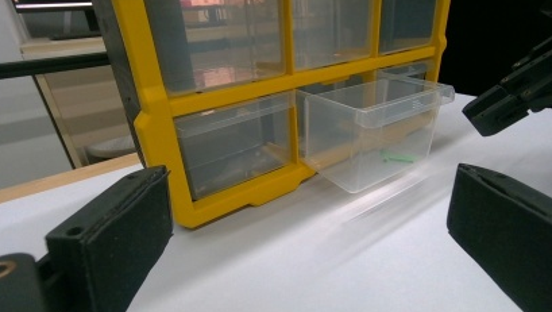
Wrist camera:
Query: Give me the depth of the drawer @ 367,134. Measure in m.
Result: around 0.241 m
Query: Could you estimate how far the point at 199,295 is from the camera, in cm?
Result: around 20.6 cm
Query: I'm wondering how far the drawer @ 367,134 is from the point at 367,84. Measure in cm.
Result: around 10.4 cm
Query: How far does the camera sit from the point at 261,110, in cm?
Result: around 26.4 cm
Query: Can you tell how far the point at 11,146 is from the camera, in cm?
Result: around 106.9 cm
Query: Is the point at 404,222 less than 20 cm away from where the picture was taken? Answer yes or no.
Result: no
